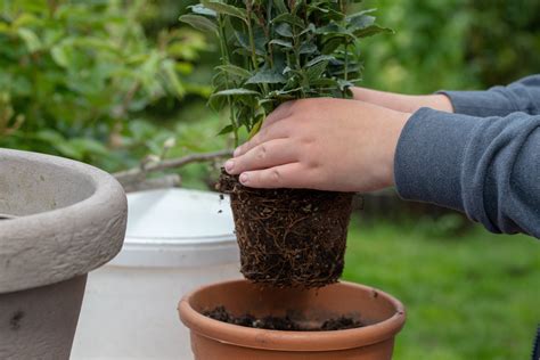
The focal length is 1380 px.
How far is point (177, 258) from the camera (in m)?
1.541
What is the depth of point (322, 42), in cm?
140.2
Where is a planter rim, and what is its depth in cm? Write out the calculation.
Location: (292, 337)
Opposite edges: (182, 321), (399, 330)
Size in pixels = sqrt((399 - 182)^2 + (330 - 321)^2) = 217 px
Actual size: about 21.0 cm
Distance from the camera = focal length * actual size / size in pixels = 1380 * 21.0 / 217 = 133.5 cm
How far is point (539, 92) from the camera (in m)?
1.673
